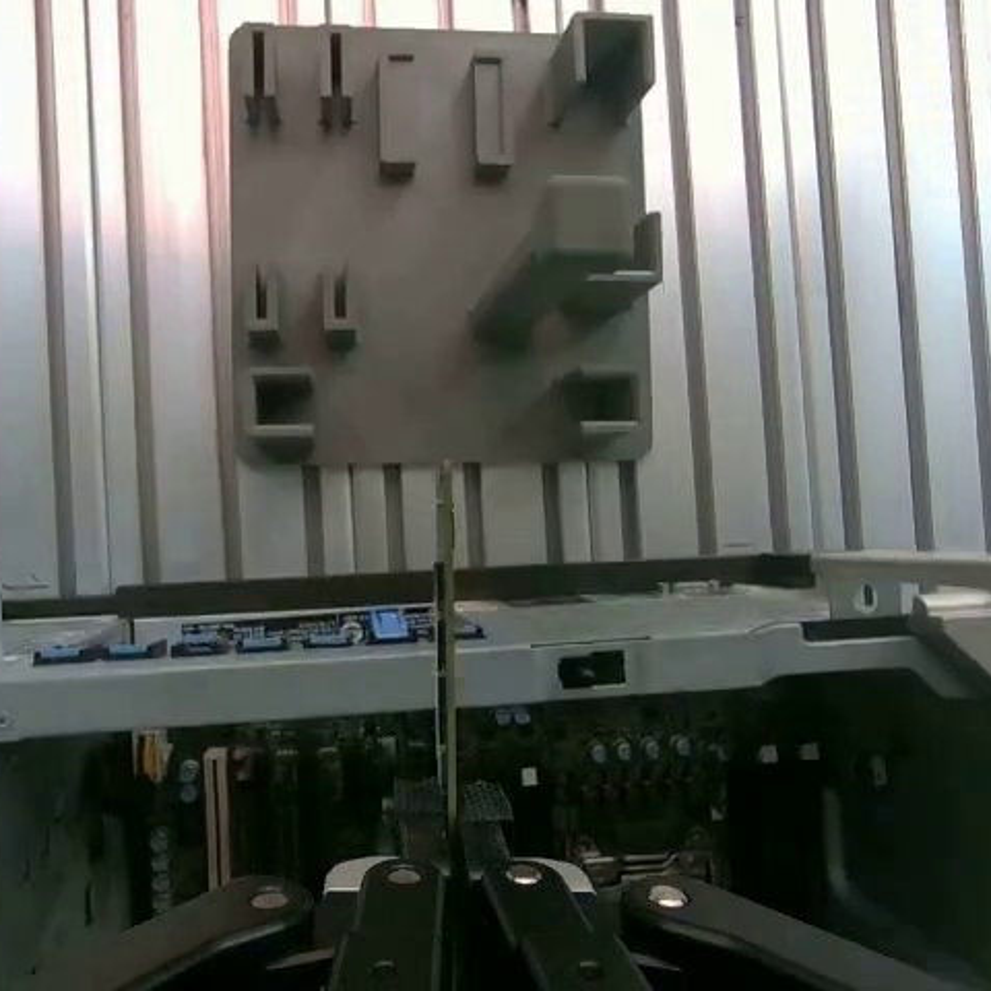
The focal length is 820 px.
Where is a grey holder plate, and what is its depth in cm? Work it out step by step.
Location: (446, 242)
Opposite edges: (234, 244), (659, 236)
Apparent size = sqrt((659 - 234)**2 + (244 - 236)**2) = 425 px
Physical size ~ 20.1 cm
Distance = focal length * physical size / apparent size = 820 * 20.1 / 425 = 38.8 cm
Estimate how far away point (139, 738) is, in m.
0.349
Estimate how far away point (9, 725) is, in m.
0.224
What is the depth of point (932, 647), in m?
0.260
